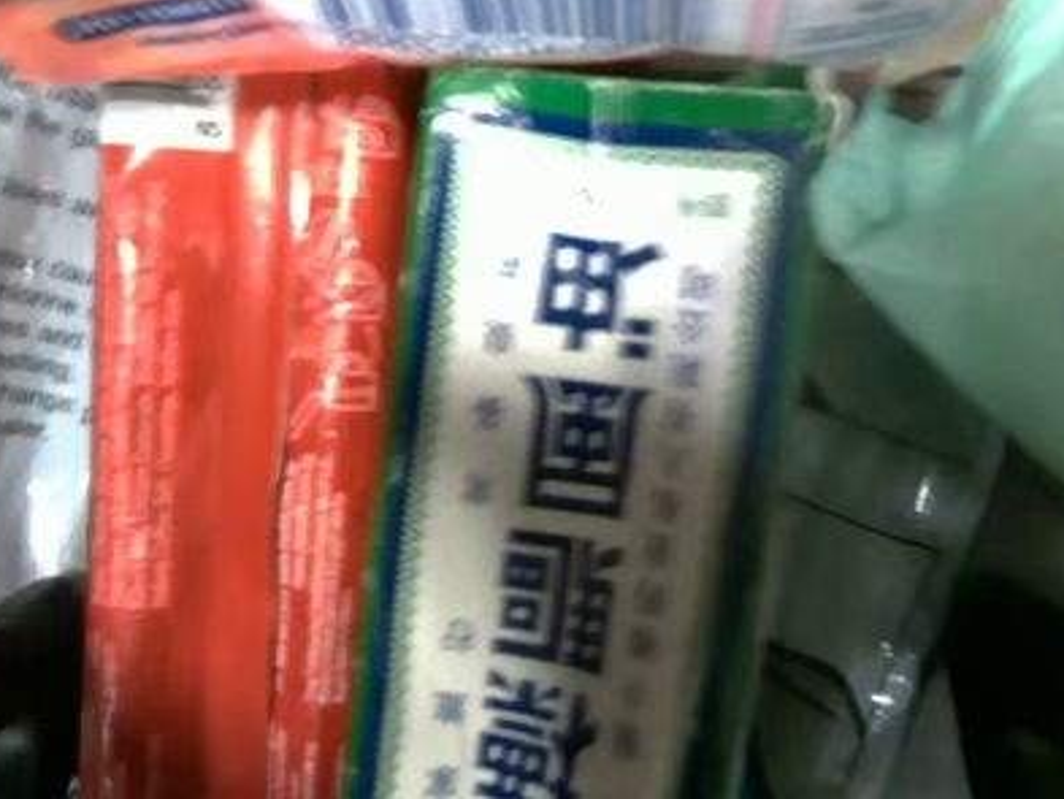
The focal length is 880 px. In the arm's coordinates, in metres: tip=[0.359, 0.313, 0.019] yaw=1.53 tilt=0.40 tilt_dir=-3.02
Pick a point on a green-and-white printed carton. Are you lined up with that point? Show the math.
Green-and-white printed carton: at (580, 448)
Spot straight below the gripper: (518, 624)
Gap right in the picture: about 0.006 m
Gap up in the picture: about 0.027 m
Picture right, in the arm's axes = (cos(yaw), sin(yaw)) = (cos(1.53), sin(1.53)) = (0.041, 0.999)
Picture up, in the arm's axes = (-sin(yaw), cos(yaw)) = (-0.999, 0.041)
Move = gap right * picture right + gap up * picture up = 0.006 * (0.041, 0.999) + 0.027 * (-0.999, 0.041) = (-0.027, 0.007) m
Goal = tip + move = (0.359, 0.313) + (-0.027, 0.007) = (0.332, 0.320) m
Distance to move = sqrt((-0.027)^2 + 0.007^2) = 0.028 m
Lined up (within 0.02 m)? 0.028 >= 0.02, so no
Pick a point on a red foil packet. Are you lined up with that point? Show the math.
Red foil packet: at (226, 448)
Spot straight below the gripper: (518, 624)
Gap right in the picture: about -0.024 m
Gap up in the picture: about 0.023 m
Picture right, in the arm's axes = (cos(yaw), sin(yaw)) = (cos(1.53), sin(1.53)) = (0.041, 0.999)
Picture up, in the arm's axes = (-sin(yaw), cos(yaw)) = (-0.999, 0.041)
Move = gap right * picture right + gap up * picture up = -0.024 * (0.041, 0.999) + 0.023 * (-0.999, 0.041) = (-0.024, -0.023) m
Goal = tip + move = (0.359, 0.313) + (-0.024, -0.023) = (0.335, 0.290) m
Distance to move = sqrt((-0.024)^2 + (-0.023)^2) = 0.033 m
Lined up (within 0.02 m)? 0.033 >= 0.02, so no
